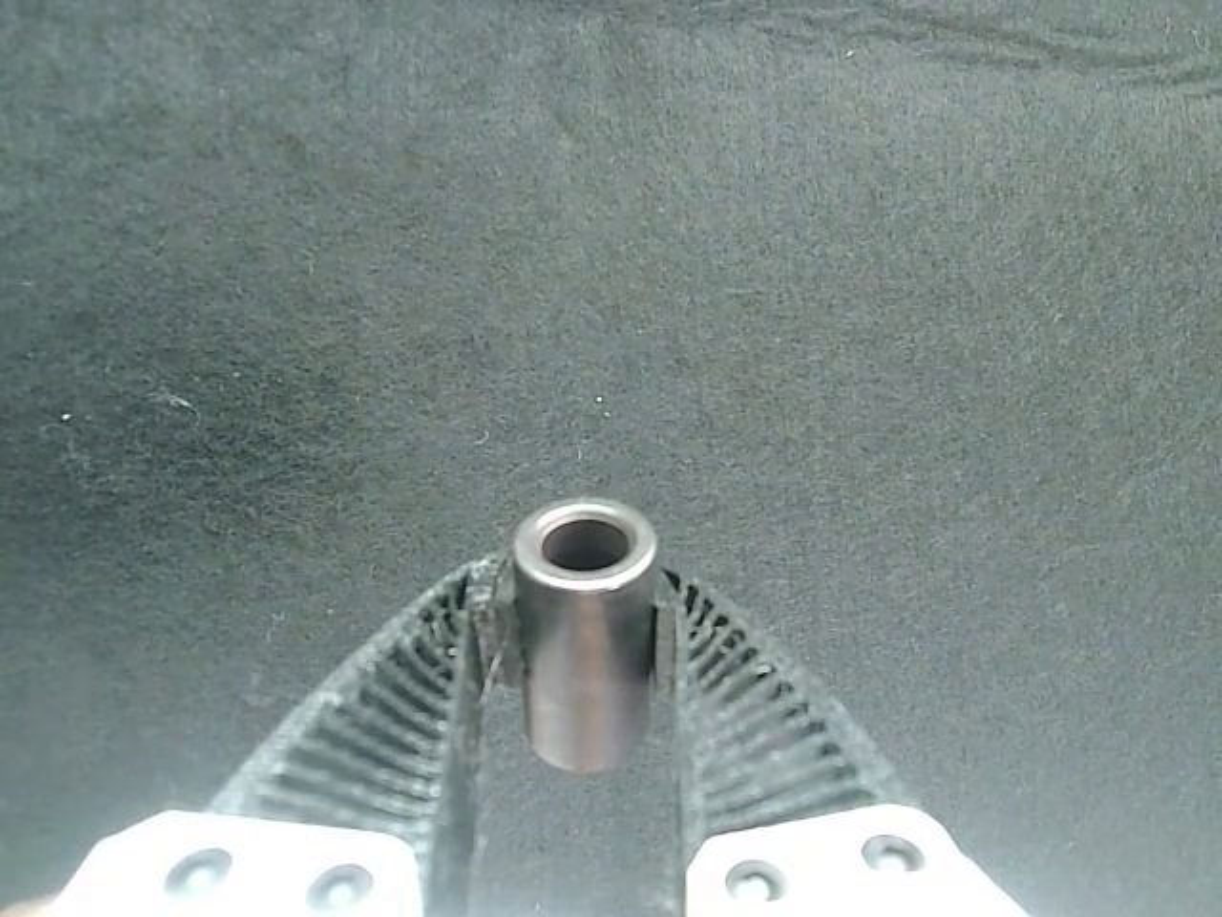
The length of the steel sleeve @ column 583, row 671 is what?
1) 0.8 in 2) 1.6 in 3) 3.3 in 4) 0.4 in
2) 1.6 in
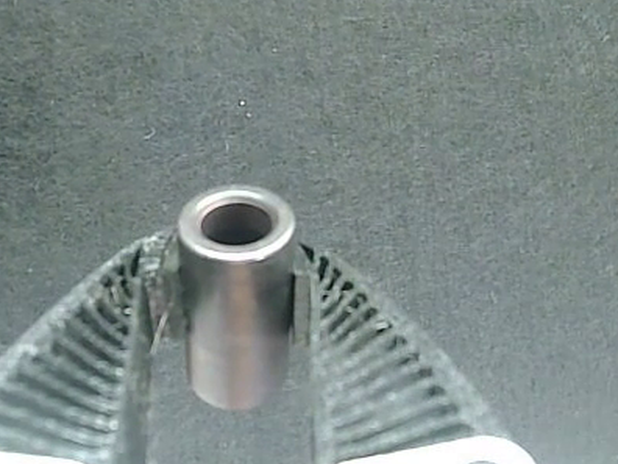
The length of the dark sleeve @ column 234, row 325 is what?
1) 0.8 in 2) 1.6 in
2) 1.6 in
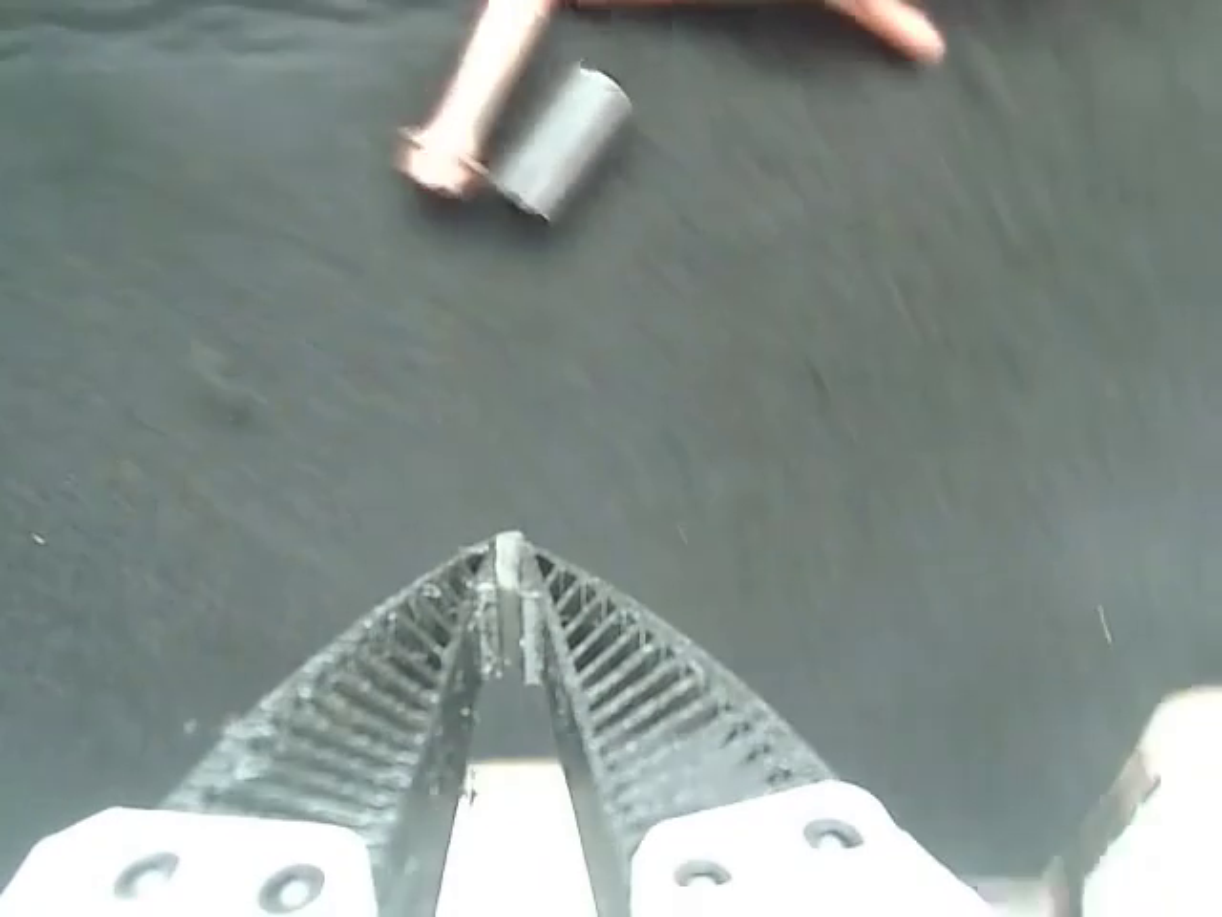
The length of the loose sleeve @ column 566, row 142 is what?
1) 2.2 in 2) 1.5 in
2) 1.5 in
